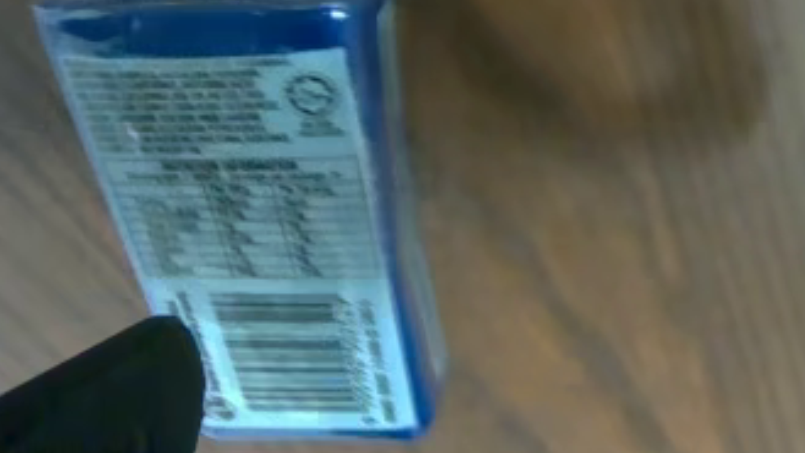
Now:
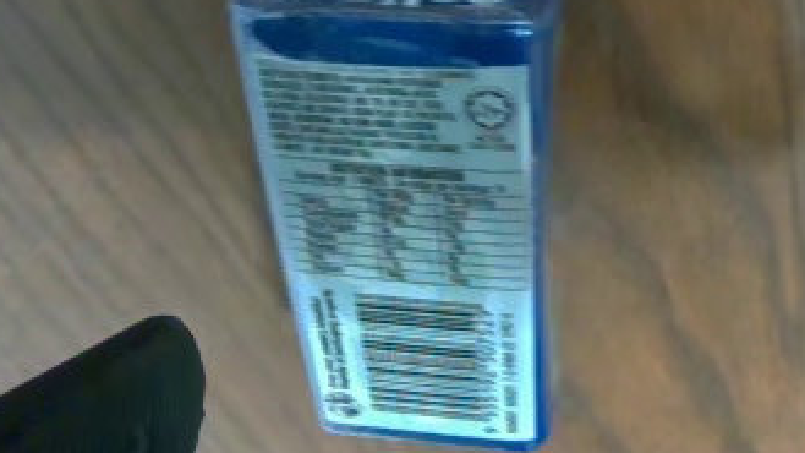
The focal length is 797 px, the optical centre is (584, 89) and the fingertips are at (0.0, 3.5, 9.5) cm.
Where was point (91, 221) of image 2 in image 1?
out of view
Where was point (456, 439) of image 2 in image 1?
[338, 432]
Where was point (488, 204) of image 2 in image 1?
[326, 192]
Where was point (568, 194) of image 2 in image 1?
[432, 179]
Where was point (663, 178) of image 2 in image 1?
[524, 157]
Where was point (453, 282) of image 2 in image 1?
[306, 274]
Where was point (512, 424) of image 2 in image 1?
[390, 413]
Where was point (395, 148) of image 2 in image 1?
[223, 141]
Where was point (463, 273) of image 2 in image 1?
[314, 263]
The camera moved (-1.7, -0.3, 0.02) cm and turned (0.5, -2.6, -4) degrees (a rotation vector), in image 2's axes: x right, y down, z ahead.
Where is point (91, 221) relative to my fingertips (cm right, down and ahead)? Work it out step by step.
Match in image 1: out of view, so can't triangulate
Estimated depth ≈ 14.3 cm
Right of the camera = (x − centre x) × depth ÷ focal length = (91 − 584) × 14.3 ÷ 797 = -8.8 cm
Down from the camera = (y − centre y) × depth ÷ focal length = (221 − 89) × 14.3 ÷ 797 = 2.4 cm
From the fingertips = (right, down, depth) − fingertips = (-8.8, 2.4, 14.3) − (0.0, 3.5, 9.5) = (-8.8, -1.1, 4.8) cm
Between the fingers? no
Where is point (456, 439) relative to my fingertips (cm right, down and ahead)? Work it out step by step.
Match in image 1: (338, 432)
Lens distortion: small
With the camera's turn undone = (338, 432) rotated by (-0.5, 2.6, 4) degrees = (353, 419)
Parallax in x = 353 − 456 = -103 px
Pixels from centre = 353 − 584 = -231 px
Depth = (focal length × move right − pixels from centre × move ahead) ÷ parallax = (797 × (-1.7) − (-231) × 0.02) ÷ (-103) = (-1354.9 − (-4.62)) ÷ (-103) = -1350.28 ÷ (-103) = 13.1 cm
Right of the camera = (x − centre x) × depth ÷ focal length = (456 − 584) × 13.1 ÷ 797 = -2.1 cm
Down from the camera = (y − centre y) × depth ÷ focal length = (439 − 89) × 13.1 ÷ 797 = 5.8 cm
From the fingertips = (right, down, depth) − fingertips = (-2.1, 5.8, 13.1) − (0.0, 3.5, 9.5) = (-2.1, 2.3, 3.6) cm
Between the fingers? no
